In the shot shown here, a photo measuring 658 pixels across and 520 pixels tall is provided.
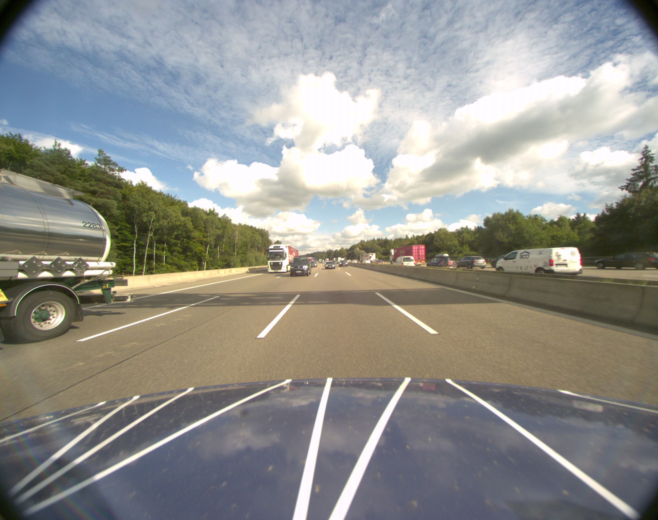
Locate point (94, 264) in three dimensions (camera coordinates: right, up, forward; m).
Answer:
(-6.27, -0.04, 6.15)

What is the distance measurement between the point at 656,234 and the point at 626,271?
1230cm

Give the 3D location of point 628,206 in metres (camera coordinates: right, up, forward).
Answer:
(33.91, 6.40, 26.26)

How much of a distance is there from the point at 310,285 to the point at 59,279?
1159 centimetres

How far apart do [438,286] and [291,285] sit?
9.23 metres

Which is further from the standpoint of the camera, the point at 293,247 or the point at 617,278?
the point at 293,247

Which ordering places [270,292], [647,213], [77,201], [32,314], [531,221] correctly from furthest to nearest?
[531,221] → [647,213] → [270,292] → [77,201] → [32,314]

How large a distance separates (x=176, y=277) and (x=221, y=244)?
59.1 meters

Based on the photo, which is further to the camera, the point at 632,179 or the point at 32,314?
the point at 632,179

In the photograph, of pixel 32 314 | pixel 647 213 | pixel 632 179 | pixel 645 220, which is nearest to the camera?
pixel 32 314

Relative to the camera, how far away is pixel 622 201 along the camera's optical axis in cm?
2669

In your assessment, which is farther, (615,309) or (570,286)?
(570,286)

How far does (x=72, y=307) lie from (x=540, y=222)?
76.9m

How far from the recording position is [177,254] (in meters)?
51.0

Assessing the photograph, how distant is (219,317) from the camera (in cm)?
724

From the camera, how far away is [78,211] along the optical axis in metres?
6.36

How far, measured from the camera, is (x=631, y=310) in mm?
4960

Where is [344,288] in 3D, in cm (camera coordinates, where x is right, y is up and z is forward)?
(85, -150, 1365)

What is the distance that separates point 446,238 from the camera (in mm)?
76879

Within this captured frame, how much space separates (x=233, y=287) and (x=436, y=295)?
12.4 metres

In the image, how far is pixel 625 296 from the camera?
201 inches

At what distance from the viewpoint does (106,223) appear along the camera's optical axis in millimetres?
6631

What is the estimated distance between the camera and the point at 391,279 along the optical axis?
17.7m
